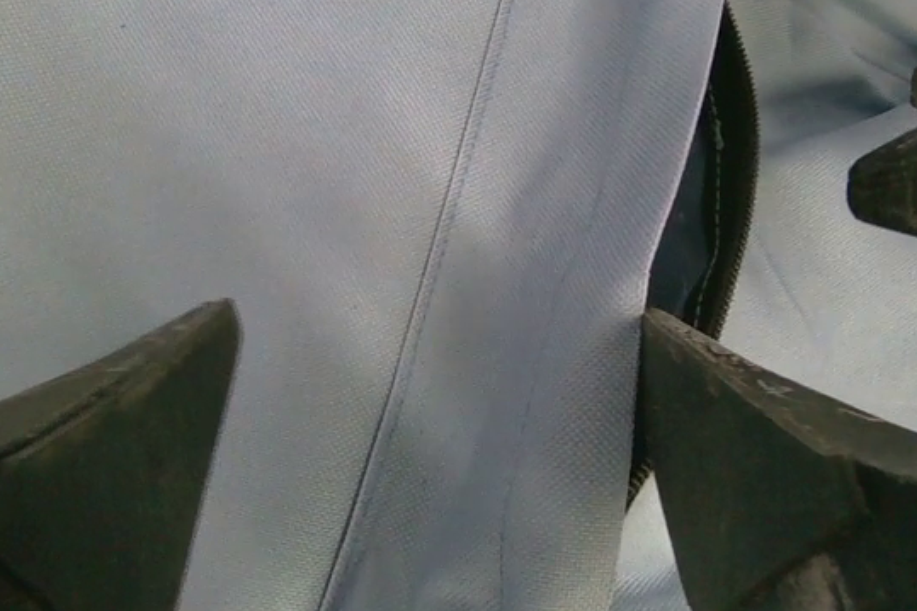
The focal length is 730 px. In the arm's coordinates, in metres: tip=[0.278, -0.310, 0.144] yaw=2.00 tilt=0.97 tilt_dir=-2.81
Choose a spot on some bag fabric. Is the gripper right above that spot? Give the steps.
Bag fabric: at (274, 63)
Going straight down, the gripper lands at: (405, 319)
Offset right in the picture ≈ -0.035 m
Offset up in the picture ≈ 0.065 m
Picture right, in the arm's axes = (cos(yaw), sin(yaw)) = (cos(2.00), sin(2.00)) = (-0.416, 0.909)
Picture up, in the arm's axes = (-sin(yaw), cos(yaw)) = (-0.909, -0.416)
Move = offset right × picture right + offset up × picture up = -0.035 × (-0.416, 0.909) + 0.065 × (-0.909, -0.416) = (-0.045, -0.059) m
Target = tip + move = (0.278, -0.310) + (-0.045, -0.059) = (0.233, -0.369) m
Length of the move = √((-0.045)² + (-0.059)²) = 0.074 m
Lined up (within 0.02 m)? 0.074 ≥ 0.02, so no
